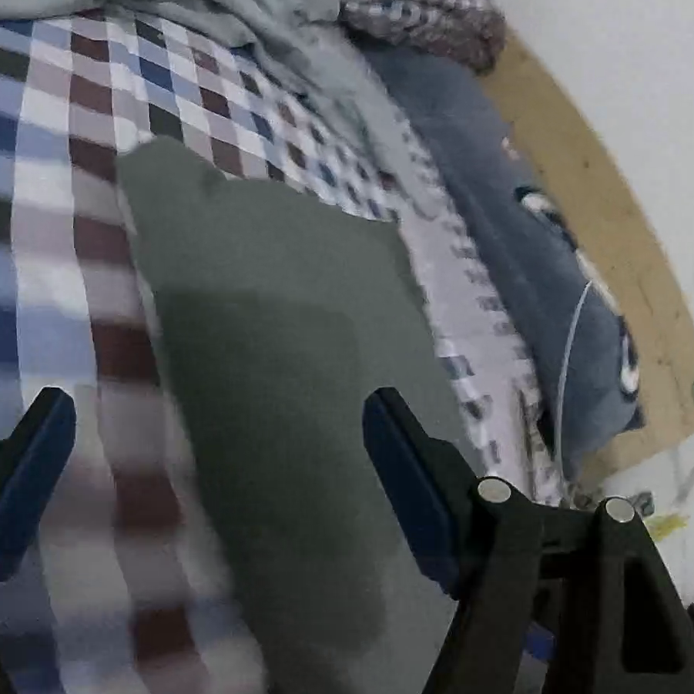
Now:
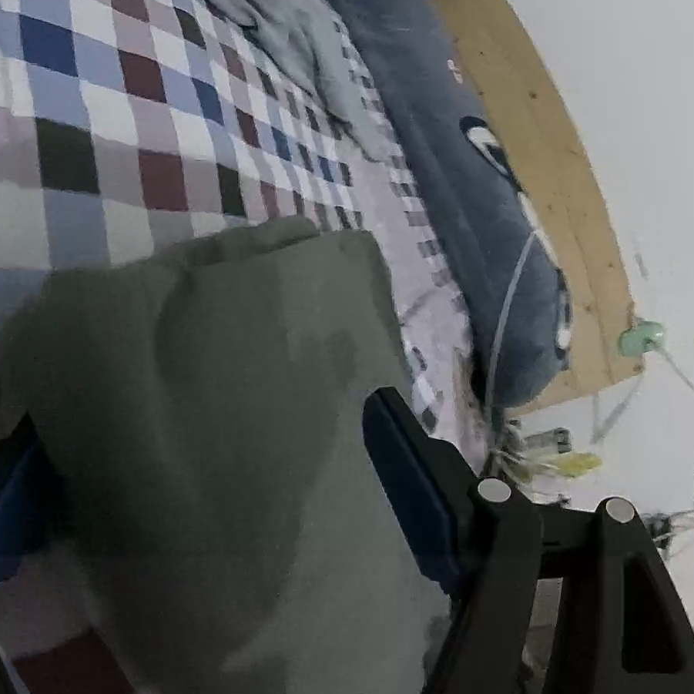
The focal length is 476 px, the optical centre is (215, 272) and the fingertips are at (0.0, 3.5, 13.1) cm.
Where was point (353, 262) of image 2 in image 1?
[368, 239]
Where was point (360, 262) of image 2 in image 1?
[376, 240]
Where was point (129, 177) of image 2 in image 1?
[205, 148]
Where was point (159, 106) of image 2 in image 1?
[226, 120]
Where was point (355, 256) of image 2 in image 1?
[371, 235]
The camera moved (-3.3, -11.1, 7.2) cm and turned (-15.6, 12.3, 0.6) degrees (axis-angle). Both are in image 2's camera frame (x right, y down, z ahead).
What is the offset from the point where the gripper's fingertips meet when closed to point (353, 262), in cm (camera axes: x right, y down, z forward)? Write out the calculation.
Same point in image 1: (368, 239)
Lens distortion: small
Without the rotation = (368, 239) rotated by (15.6, -12.3, -0.6) degrees = (265, 106)
Disparity in y = 106 − 262 = -156 px
Pixels from centre = 106 − 272 = -166 px
Depth = (focal length × move down − pixels from centre × move ahead) ÷ disparity = (476 × (-11.1) − (-166) × 7.2) ÷ (-156) = (-5283.6 − (-1195.2)) ÷ (-156) = -4088.4 ÷ (-156) = 26.2 cm
Right of the camera ≈ 7.9 cm
Down from the camera ≈ -0.6 cm
Offset = (right, down, depth) − fingertips = (7.9, -0.6, 26.2) − (0.0, 3.5, 13.1) = (7.9, -4.1, 13.1) cm
If I closed now, would that point be between the fingertips? no
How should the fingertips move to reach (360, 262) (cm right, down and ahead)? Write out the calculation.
Same point in image 1: (376, 240)
Lens distortion: small
Without the rotation = (376, 240) rotated by (15.6, -12.3, -0.6) degrees = (272, 107)
Disparity in y = 107 − 262 = -155 px
Pixels from centre = 107 − 272 = -165 px
Depth = (focal length × move down − pixels from centre × move ahead) ÷ disparity = (476 × (-11.1) − (-165) × 7.2) ÷ (-155) = (-5283.6 − (-1188)) ÷ (-155) = -4095.6 ÷ (-155) = 26.4 cm
Right of the camera ≈ 8.3 cm
Down from the camera ≈ -0.6 cm
Offset = (right, down, depth) − fingertips = (8.3, -0.6, 26.4) − (0.0, 3.5, 13.1) = (8.3, -4.1, 13.3) cm
If I closed now, would that point be between the fingertips? no
